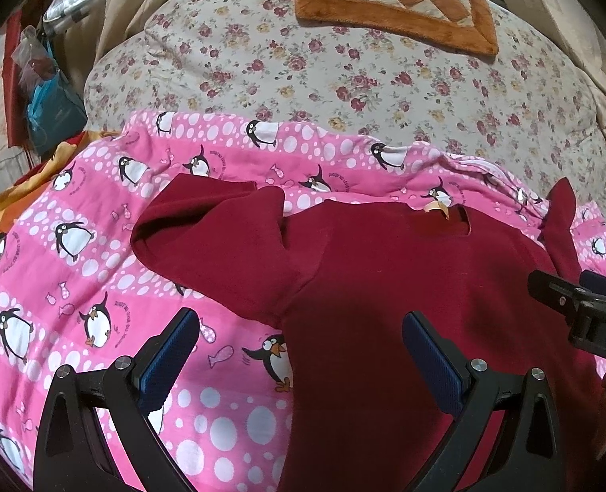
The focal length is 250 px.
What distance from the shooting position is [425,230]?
264 millimetres

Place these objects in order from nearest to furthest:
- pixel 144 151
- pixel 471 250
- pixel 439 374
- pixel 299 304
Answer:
pixel 439 374, pixel 299 304, pixel 471 250, pixel 144 151

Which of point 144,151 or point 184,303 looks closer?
point 184,303

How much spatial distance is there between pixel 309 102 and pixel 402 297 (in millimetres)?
322

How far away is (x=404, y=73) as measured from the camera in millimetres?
310

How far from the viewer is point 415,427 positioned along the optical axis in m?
0.106

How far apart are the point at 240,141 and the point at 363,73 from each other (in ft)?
0.736

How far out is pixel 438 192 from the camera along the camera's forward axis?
0.336m

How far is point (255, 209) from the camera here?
22.2 centimetres

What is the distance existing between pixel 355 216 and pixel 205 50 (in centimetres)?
42.0

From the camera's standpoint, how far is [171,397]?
12.1 cm

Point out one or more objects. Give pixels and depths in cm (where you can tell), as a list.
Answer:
- pink penguin-print sheet [83, 272]
- dark red T-shirt [383, 287]: 18.7 cm

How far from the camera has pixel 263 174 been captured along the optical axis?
35.0 centimetres

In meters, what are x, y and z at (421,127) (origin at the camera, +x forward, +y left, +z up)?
(0.330, -0.190, 0.190)

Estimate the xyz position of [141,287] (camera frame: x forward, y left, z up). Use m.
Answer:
(0.206, 0.162, -0.042)

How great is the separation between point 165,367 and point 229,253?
0.132 metres

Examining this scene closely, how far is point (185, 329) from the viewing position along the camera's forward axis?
3.67 inches

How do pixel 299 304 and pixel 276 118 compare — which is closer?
pixel 299 304
